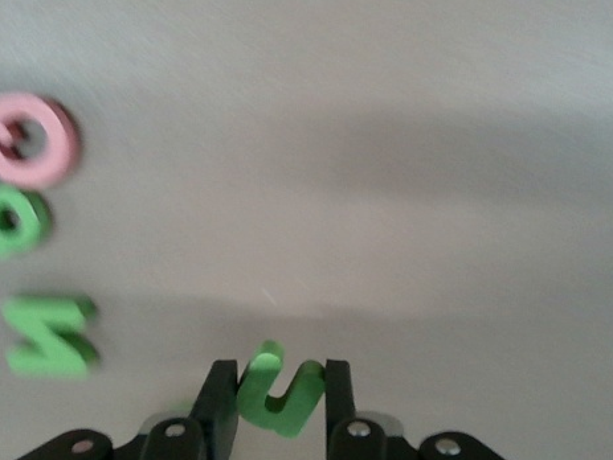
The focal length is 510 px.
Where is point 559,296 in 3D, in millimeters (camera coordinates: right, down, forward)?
(100, 26, 201)

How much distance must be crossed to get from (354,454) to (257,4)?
14.6 centimetres

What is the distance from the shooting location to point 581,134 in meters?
0.186

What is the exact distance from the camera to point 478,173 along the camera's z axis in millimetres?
190

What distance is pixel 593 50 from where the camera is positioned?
178mm

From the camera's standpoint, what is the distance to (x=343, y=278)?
0.201 m

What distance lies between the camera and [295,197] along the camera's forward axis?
19.4 centimetres

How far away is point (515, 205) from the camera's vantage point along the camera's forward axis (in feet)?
0.632

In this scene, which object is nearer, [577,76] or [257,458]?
[577,76]

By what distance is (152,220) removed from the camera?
0.197 m

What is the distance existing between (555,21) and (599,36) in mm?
17

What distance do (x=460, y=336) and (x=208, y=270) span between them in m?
0.103

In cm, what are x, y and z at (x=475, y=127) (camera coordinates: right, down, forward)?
(6.2, -3.8, 18.6)

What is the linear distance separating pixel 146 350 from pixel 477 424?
141 mm

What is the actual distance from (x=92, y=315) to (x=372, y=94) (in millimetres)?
140

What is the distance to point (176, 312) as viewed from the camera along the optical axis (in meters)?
0.206

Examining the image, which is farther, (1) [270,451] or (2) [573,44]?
(1) [270,451]

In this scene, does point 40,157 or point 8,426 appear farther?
point 8,426

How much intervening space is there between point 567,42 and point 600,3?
0.017 m

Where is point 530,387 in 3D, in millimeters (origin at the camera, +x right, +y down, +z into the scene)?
(92, 65, 211)

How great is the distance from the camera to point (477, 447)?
0.367 ft
